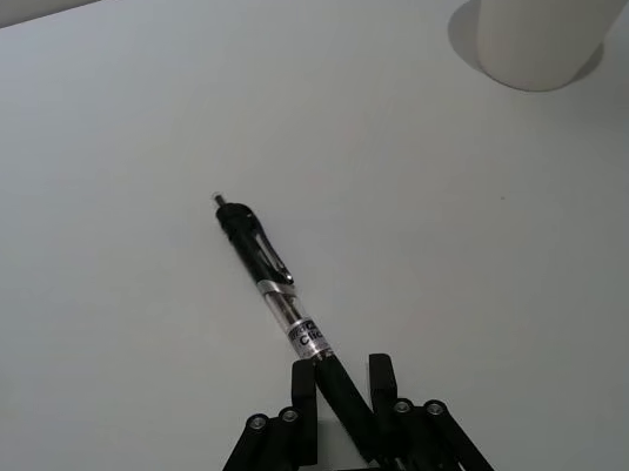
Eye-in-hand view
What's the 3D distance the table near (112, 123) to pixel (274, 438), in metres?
0.184 m
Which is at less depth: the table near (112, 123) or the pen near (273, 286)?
the pen
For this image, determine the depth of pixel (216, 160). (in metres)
0.233 m
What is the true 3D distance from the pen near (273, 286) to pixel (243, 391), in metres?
0.042 m
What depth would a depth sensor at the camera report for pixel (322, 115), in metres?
0.247 m
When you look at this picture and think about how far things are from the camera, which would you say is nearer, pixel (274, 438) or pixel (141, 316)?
pixel (274, 438)
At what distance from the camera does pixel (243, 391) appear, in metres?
0.179 m
